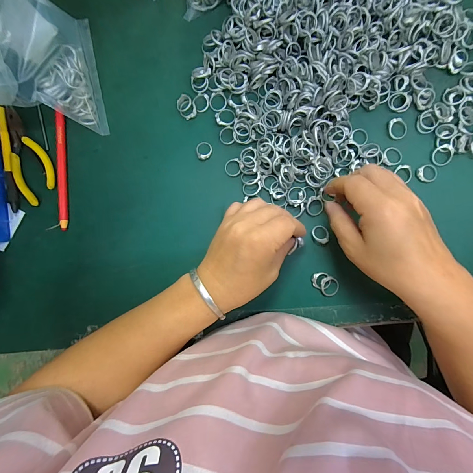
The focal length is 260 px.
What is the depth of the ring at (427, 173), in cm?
29.1
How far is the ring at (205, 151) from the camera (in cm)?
30.7
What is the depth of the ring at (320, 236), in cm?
29.3
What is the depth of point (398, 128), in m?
0.292
